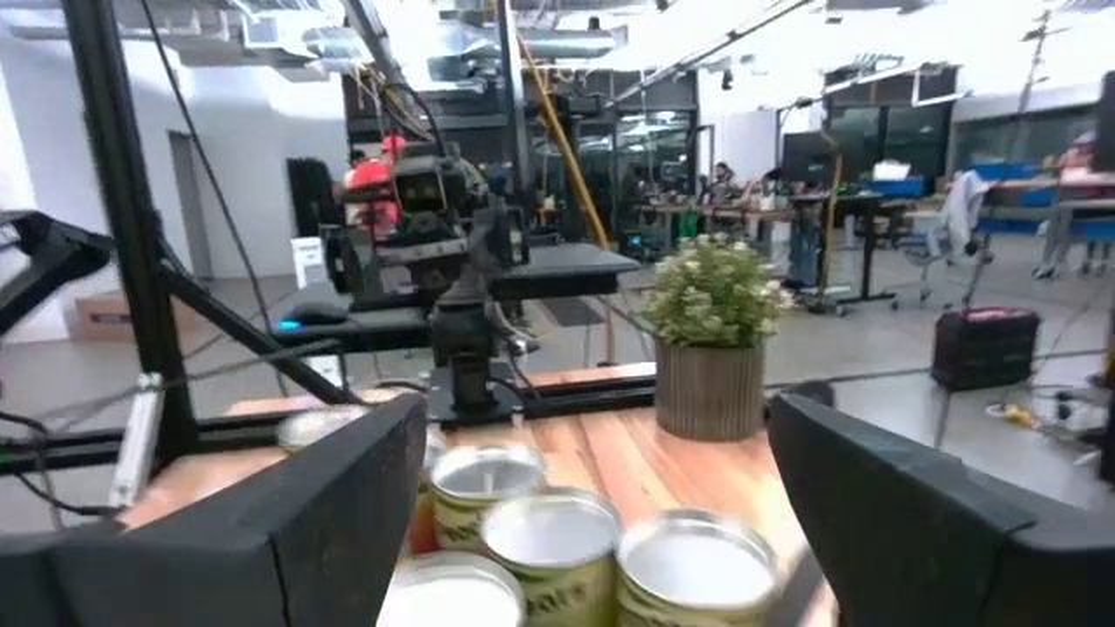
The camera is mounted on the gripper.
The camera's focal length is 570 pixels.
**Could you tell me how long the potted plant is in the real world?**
Roughly 9.1 in.

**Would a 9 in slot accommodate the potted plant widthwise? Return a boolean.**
true

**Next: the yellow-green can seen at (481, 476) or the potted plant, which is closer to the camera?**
The yellow-green can is nearer.

